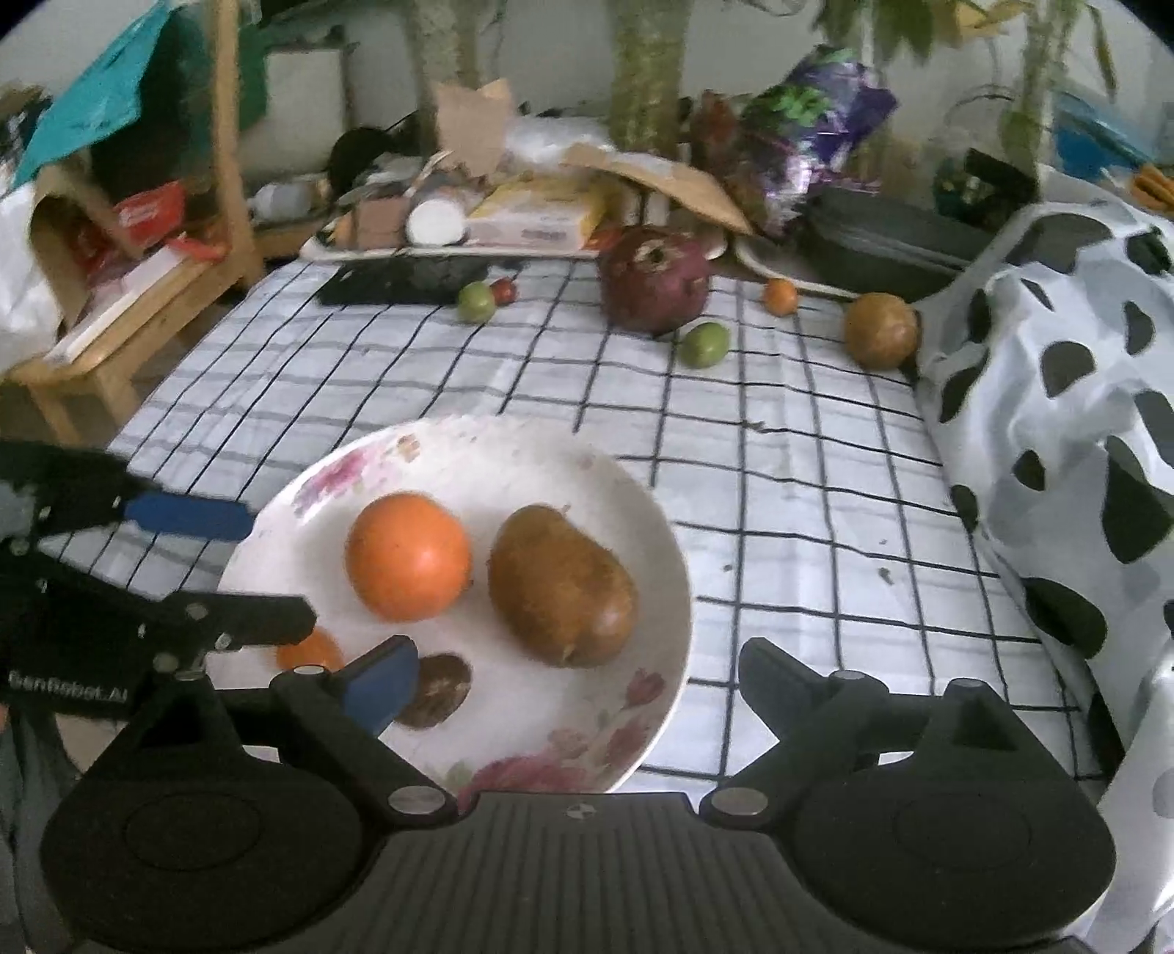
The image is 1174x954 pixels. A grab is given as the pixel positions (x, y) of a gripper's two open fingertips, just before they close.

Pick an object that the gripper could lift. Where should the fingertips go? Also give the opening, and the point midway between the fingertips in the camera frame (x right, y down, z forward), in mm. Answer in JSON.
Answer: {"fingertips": [[446, 317], [509, 307]], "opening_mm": 47, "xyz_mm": [-76, -145, 379]}

